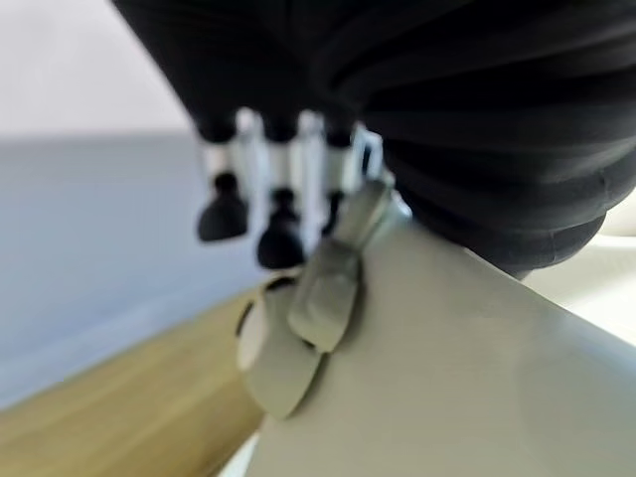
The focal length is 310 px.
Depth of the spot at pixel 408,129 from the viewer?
Around 6.8 centimeters.
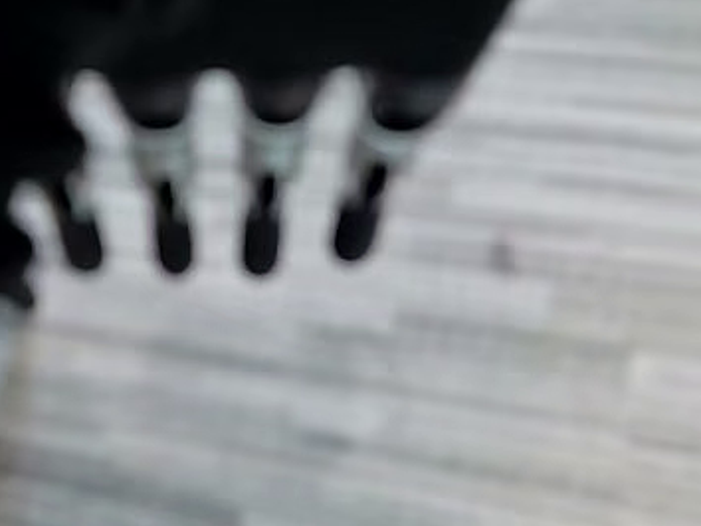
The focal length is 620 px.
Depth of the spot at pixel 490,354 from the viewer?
Around 61.7 centimeters.
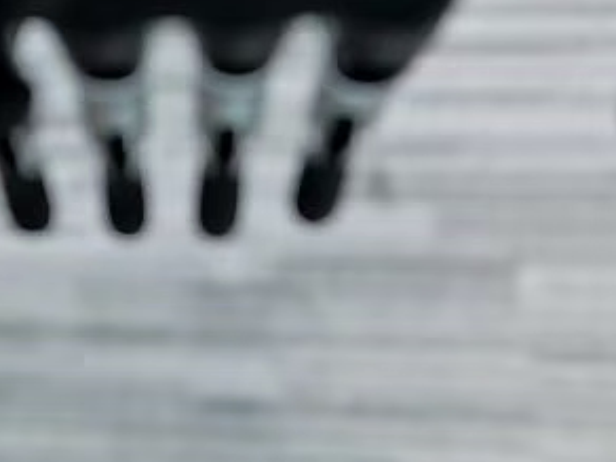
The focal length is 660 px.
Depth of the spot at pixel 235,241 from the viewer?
Around 62.0 centimeters.
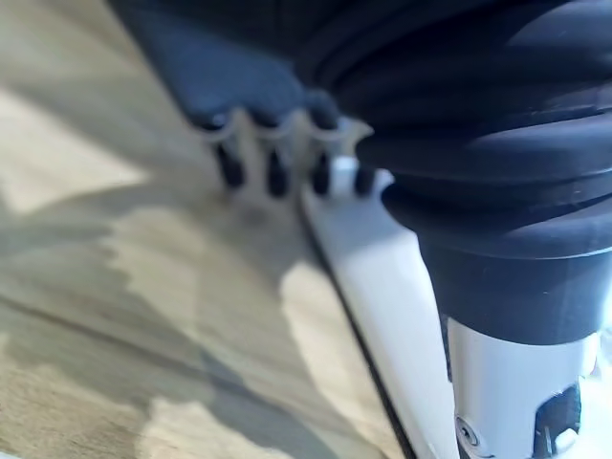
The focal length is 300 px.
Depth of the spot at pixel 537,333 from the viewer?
Around 7.6 centimeters.
